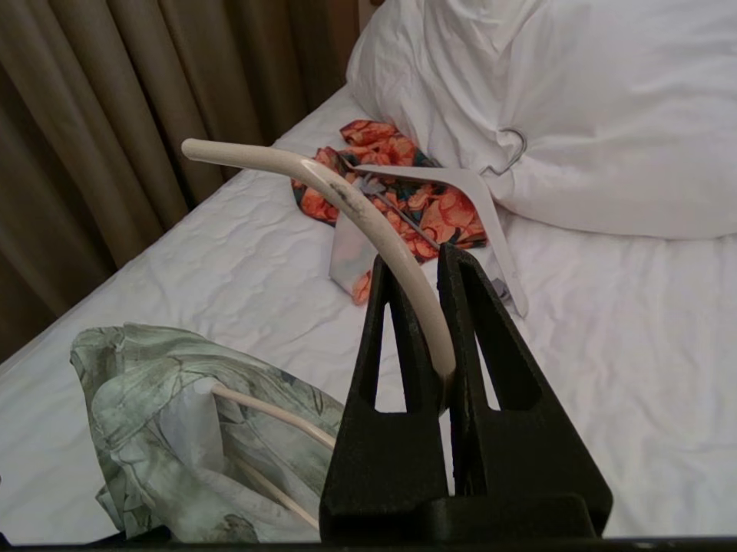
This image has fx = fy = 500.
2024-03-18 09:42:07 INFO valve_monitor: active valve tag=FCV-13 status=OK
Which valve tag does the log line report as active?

The log line reports FCV-13 as the active valve tag.

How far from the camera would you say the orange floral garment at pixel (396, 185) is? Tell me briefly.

The z-distance from the camera to the orange floral garment at pixel (396, 185) is 89.2 centimeters.

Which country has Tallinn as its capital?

Estonia

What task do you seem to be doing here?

I seem to be handling clothes and hangers on a bed.

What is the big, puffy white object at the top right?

It looks like a large white pillow or some other puffy bedding.

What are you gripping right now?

A curved, cream-coloured rod

